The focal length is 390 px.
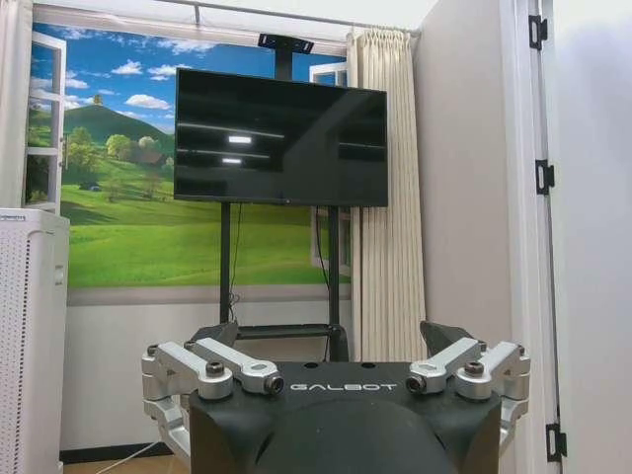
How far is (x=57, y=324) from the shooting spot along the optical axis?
55.68 inches

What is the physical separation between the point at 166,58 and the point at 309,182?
93.9 cm

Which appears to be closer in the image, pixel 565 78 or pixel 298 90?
pixel 565 78

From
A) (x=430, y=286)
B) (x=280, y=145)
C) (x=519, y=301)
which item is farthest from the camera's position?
(x=430, y=286)

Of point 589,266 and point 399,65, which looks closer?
point 589,266

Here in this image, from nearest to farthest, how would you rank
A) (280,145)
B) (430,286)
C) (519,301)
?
(519,301) < (280,145) < (430,286)

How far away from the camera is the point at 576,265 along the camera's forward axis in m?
1.31

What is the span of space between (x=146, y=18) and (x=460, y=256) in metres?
1.83

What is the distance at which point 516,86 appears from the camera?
135.5cm

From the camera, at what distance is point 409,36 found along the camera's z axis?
78.36 inches

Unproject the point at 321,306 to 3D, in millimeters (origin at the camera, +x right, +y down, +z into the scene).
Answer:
(49, 330, 1943)

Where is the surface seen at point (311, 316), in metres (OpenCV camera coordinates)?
(0.000, 0.377, 1.930)

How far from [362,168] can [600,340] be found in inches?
43.86

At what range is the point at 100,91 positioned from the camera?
1.78m

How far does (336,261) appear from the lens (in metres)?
1.85

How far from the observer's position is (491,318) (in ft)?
4.85

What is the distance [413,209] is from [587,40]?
921 mm

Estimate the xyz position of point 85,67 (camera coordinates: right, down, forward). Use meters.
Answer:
(-1.049, -0.807, 1.774)

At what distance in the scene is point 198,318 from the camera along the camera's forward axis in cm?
182.0

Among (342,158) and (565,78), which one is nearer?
(565,78)

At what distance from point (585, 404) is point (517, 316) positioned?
353 mm

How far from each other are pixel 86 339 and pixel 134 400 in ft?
1.15

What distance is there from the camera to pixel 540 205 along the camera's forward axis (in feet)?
4.35
